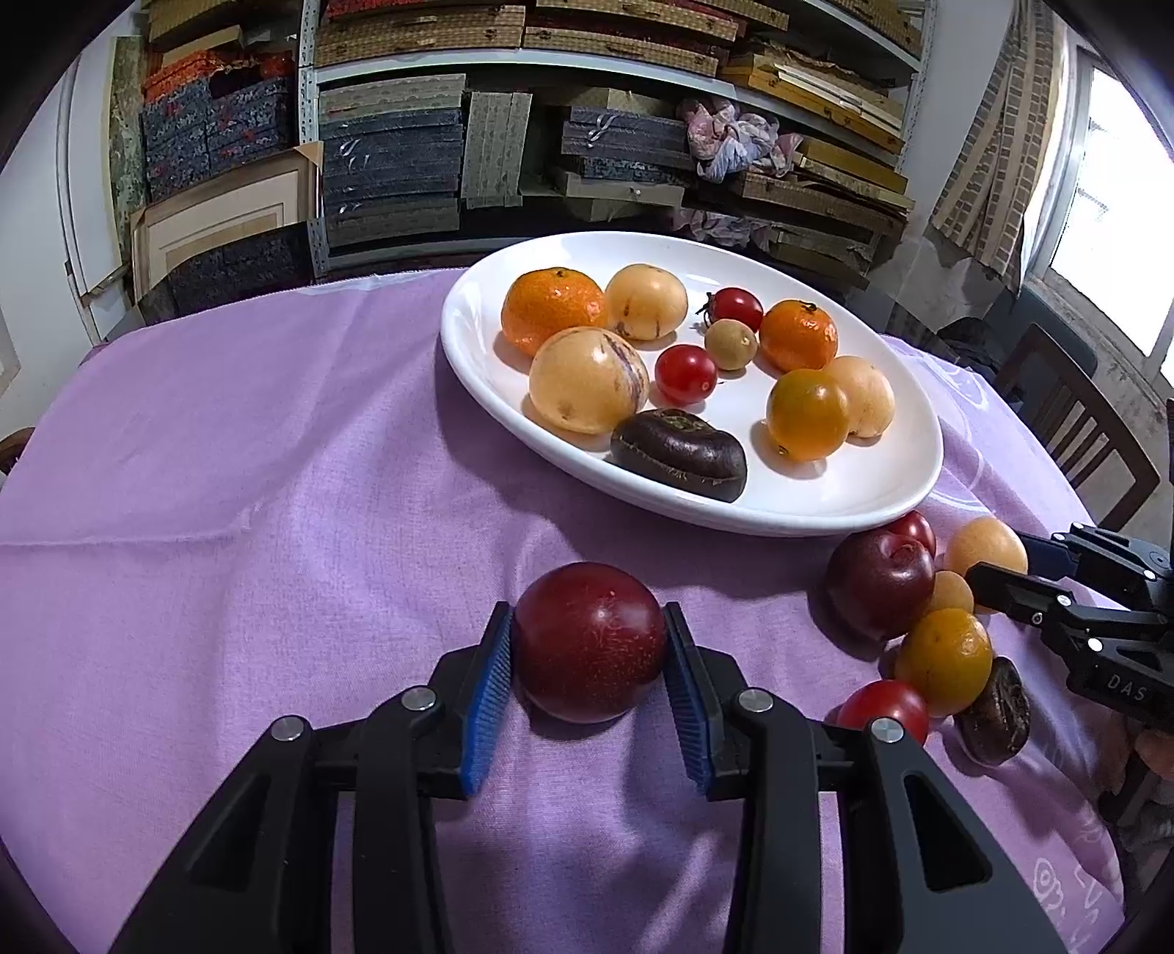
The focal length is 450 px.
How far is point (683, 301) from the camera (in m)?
0.218
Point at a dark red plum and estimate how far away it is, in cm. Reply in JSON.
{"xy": [591, 643], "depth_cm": 9.5}
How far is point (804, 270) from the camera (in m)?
1.272
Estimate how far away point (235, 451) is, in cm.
15.9
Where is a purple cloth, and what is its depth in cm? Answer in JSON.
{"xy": [257, 478], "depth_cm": 15.1}
